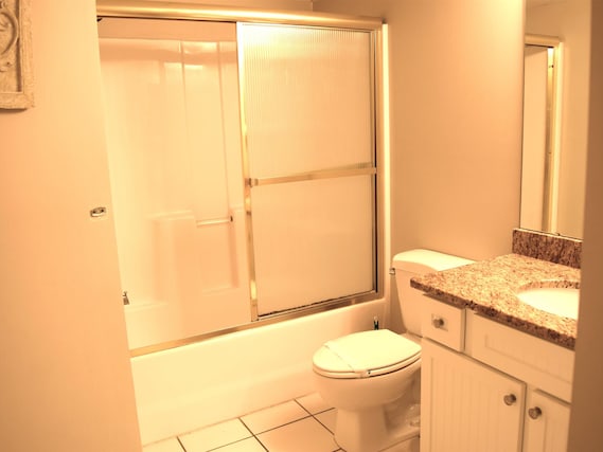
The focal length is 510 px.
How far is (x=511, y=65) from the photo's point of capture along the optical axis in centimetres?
208

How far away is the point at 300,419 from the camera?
255cm

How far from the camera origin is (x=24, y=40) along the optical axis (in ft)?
5.22

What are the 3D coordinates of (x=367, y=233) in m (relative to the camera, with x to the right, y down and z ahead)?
(0.38, 0.04, 2.95)

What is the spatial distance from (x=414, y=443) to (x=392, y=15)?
213 cm

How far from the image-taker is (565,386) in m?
1.32

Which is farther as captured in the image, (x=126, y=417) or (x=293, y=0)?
(x=293, y=0)

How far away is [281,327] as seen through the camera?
2.70 metres

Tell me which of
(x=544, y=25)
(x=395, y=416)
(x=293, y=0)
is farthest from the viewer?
(x=293, y=0)

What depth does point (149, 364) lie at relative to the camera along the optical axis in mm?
2369

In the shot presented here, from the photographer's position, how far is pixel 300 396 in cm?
276

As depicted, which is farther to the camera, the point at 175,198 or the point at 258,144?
the point at 175,198

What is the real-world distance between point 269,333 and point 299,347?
0.21 meters

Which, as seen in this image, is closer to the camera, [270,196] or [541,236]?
[541,236]

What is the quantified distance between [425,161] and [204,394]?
63.2 inches

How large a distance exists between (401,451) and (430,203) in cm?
118

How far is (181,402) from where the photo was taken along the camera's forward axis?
2.46 meters

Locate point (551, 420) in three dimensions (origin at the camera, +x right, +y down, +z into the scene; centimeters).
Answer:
(67, 52, 136)

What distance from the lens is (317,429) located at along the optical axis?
2.46 meters

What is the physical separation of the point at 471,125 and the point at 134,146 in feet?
6.62

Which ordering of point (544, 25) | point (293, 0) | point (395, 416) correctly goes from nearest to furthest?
1. point (544, 25)
2. point (395, 416)
3. point (293, 0)

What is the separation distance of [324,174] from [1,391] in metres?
1.75

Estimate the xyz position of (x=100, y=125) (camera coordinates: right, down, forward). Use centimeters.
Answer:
(-69, -35, 177)
